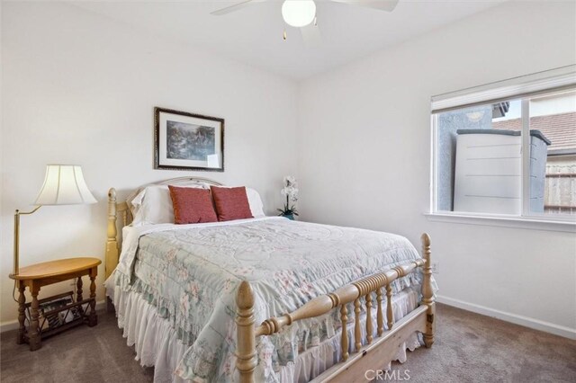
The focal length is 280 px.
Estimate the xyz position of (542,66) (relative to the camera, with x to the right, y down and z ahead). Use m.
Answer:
(2.02, -1.00, 2.20)

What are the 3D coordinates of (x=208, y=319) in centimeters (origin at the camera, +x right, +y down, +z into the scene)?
(-34, 55, 118)

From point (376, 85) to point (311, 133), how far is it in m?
1.12

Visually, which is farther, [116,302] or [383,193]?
[383,193]

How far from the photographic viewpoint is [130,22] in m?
2.67

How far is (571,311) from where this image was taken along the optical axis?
208 centimetres

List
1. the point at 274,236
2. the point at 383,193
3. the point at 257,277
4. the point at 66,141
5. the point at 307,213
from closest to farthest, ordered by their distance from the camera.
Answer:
the point at 257,277, the point at 274,236, the point at 66,141, the point at 383,193, the point at 307,213

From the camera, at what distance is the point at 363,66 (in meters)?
3.36

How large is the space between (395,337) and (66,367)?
6.65 feet

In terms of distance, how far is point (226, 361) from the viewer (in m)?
1.05

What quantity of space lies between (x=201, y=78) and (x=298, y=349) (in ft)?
9.93

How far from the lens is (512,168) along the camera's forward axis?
246cm

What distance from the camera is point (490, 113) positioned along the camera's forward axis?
2.60 metres

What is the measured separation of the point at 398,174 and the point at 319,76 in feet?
6.03

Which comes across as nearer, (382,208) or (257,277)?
(257,277)

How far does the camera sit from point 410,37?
2.90m

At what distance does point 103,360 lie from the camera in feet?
5.87

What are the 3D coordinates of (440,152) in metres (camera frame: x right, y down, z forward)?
(1.59, -0.41, 2.87)

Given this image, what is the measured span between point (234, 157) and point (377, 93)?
189 cm

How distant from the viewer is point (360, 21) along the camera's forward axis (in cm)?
261

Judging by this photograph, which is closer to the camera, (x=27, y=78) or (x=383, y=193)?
(x=27, y=78)

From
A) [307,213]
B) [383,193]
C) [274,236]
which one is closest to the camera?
[274,236]

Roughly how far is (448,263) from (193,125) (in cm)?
305
